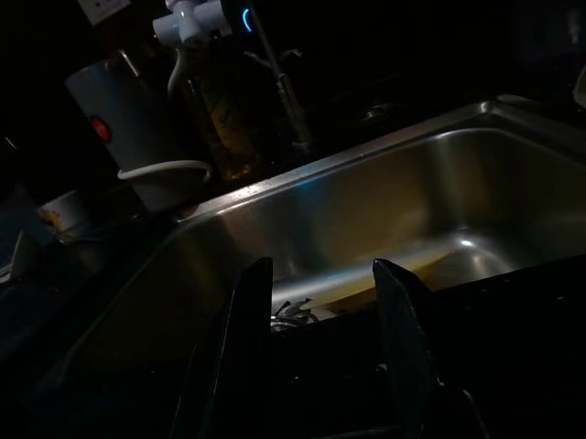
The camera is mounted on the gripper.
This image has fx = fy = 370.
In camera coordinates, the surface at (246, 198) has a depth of 55.7 cm.
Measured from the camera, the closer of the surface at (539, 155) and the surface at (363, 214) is the surface at (539, 155).
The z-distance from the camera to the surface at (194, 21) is 41.1 cm.
